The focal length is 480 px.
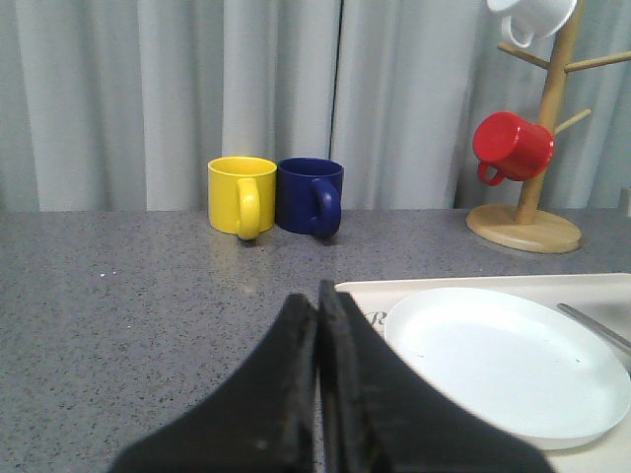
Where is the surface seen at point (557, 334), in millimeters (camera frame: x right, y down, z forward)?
(213, 106, 431)

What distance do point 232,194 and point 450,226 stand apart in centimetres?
30.8

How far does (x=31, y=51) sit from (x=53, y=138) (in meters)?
0.106

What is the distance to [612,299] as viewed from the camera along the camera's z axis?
0.510 metres

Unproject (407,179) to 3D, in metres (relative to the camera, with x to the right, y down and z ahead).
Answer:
(0.137, -0.052, 0.724)

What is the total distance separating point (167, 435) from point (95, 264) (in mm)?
514

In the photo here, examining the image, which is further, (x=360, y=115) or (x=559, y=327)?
(x=360, y=115)

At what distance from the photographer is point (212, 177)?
611mm

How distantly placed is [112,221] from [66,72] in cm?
19.2

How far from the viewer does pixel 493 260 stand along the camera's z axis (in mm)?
587

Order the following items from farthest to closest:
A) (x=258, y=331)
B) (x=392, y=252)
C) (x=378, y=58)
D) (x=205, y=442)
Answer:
(x=378, y=58) → (x=392, y=252) → (x=258, y=331) → (x=205, y=442)

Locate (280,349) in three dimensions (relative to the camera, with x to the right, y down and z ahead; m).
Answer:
(-0.007, 0.025, 0.090)

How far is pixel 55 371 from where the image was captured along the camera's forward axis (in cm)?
36.5

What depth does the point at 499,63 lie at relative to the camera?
2.259ft

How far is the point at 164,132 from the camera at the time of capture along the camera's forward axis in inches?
25.07

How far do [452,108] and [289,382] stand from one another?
659 mm

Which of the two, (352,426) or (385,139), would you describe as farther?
(385,139)

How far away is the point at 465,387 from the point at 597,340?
128mm

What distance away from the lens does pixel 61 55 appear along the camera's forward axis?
1.944 feet

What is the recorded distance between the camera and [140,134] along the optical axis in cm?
65.5

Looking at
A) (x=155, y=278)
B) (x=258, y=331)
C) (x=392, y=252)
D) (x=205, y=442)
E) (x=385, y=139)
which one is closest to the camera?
(x=205, y=442)

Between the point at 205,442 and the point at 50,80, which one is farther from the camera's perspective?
the point at 50,80

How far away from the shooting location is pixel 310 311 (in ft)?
0.363
